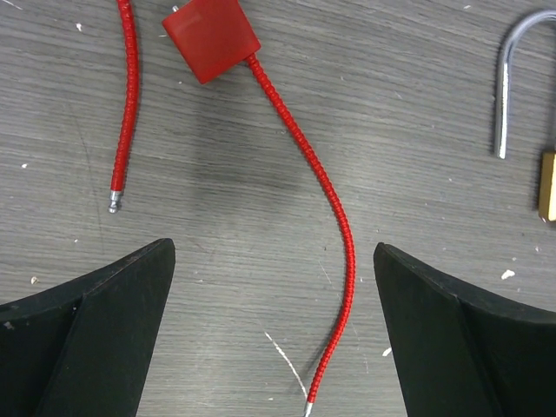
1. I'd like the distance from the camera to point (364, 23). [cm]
17.5cm
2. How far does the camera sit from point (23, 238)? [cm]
18.0cm
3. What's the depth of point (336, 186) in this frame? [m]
0.202m
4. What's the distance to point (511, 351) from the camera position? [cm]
6.3cm
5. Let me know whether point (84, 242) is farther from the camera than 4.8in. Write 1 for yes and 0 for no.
1
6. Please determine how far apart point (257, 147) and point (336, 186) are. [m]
0.053m
